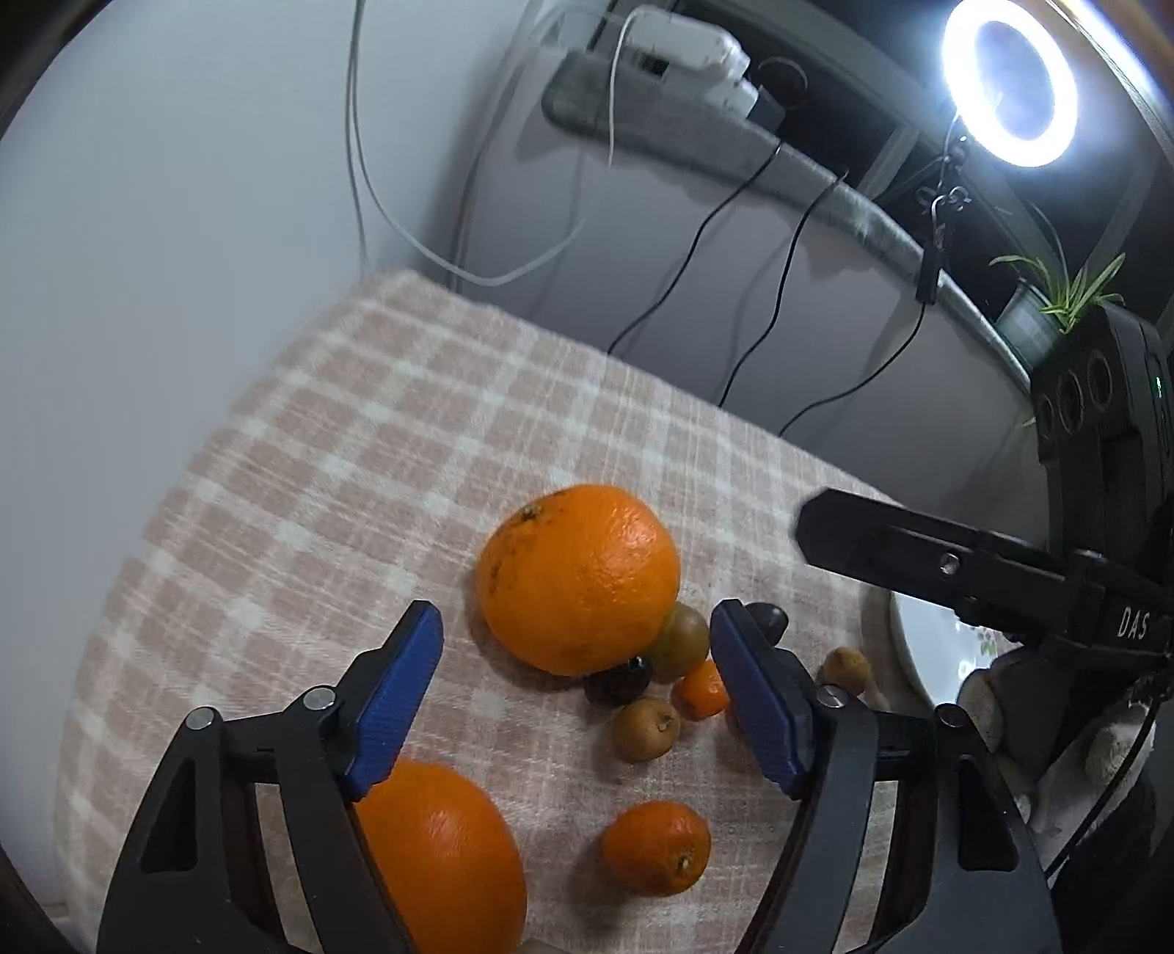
width across the large orange (cm): 6.8
distance from camera to the kiwi (cm): 16.8
the large orange distance from lens (cm): 12.9
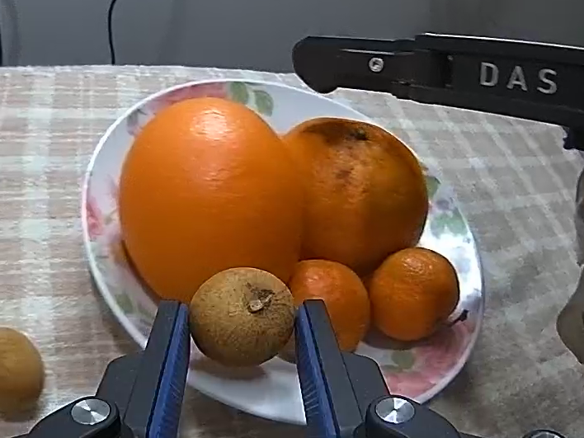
width across the brown longan (cm): 2.5
distance from camera to the flowered white plate (cm): 23.7
the brown longan distance from lens (cm): 11.4
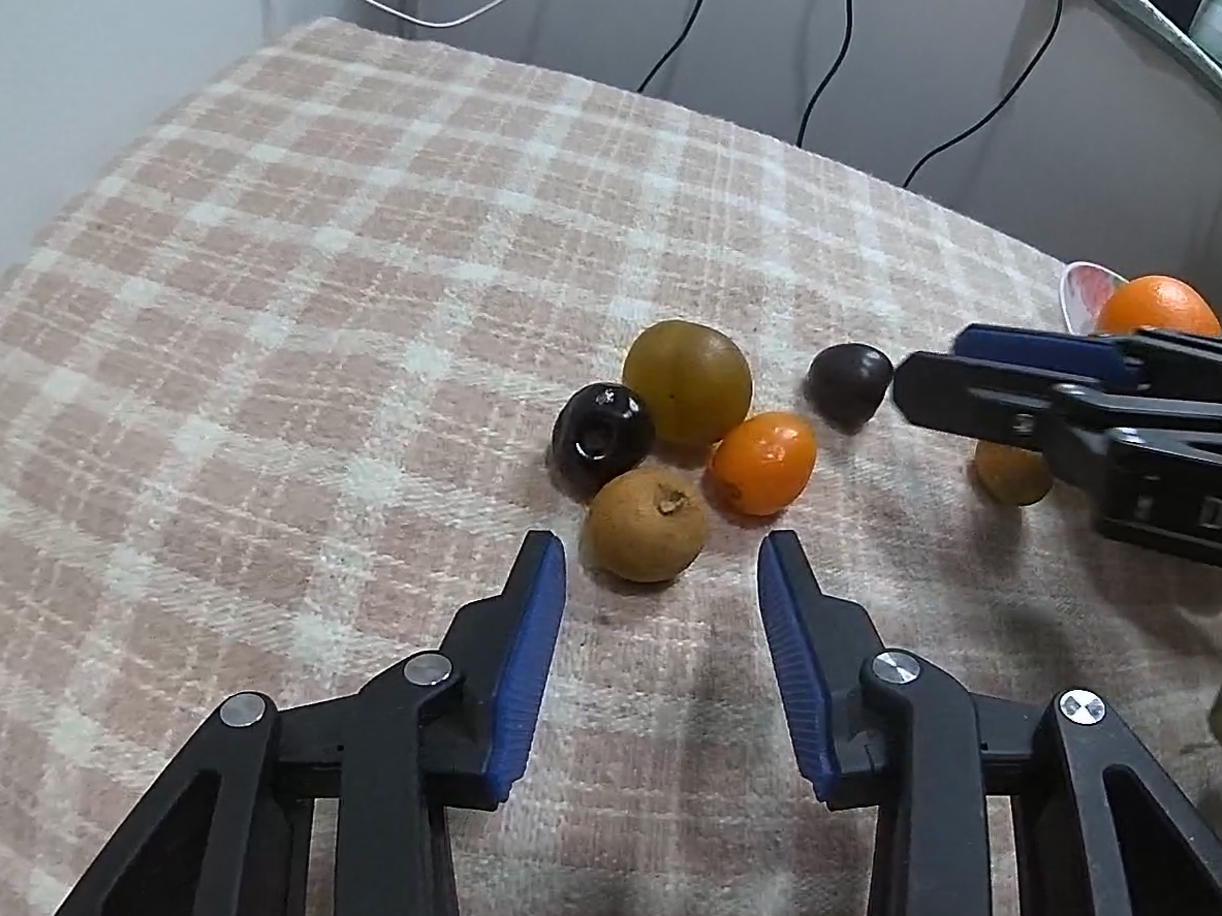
width across the small tangerine (cm): 3.1
distance from camera to the green-brown fruit located at column 688, row 382 (cm): 15.4
the brown round fruit located at column 644, row 541 distance from lens (cm): 12.7
